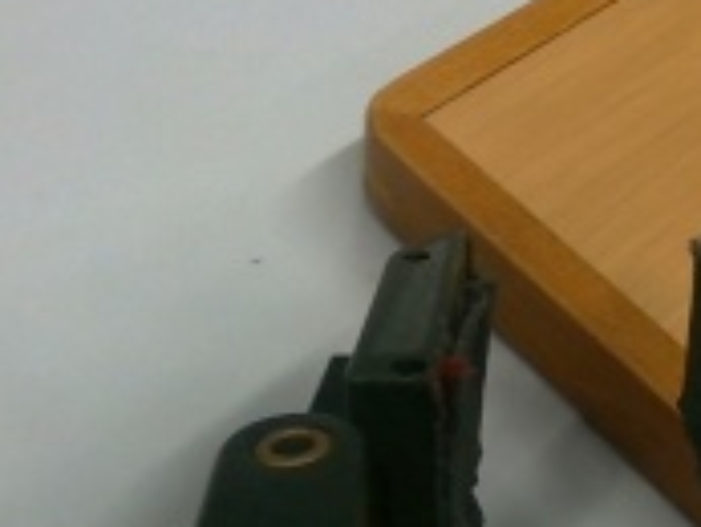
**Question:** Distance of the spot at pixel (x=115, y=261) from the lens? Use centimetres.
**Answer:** ~14.8 centimetres

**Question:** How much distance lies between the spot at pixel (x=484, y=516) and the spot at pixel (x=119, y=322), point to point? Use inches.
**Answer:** ~2.5 inches

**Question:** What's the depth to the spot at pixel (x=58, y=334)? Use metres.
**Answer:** ~0.141 metres

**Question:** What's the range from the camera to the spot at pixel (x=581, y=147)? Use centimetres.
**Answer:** ~13.6 centimetres

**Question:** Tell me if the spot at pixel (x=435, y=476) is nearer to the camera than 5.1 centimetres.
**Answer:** no

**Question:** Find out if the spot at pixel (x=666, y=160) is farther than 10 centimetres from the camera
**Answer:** yes

